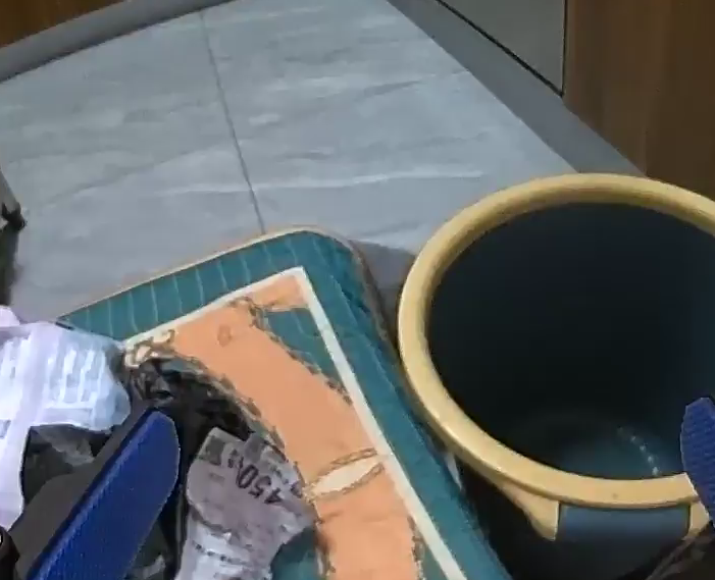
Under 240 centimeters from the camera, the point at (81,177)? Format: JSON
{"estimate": true}
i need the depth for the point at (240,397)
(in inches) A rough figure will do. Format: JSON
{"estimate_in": 15}
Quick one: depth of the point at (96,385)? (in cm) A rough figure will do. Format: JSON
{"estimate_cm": 35}
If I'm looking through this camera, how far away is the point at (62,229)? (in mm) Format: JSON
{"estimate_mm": 954}
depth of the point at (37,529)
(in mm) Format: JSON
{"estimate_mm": 76}
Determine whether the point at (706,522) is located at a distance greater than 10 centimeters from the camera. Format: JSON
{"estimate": true}
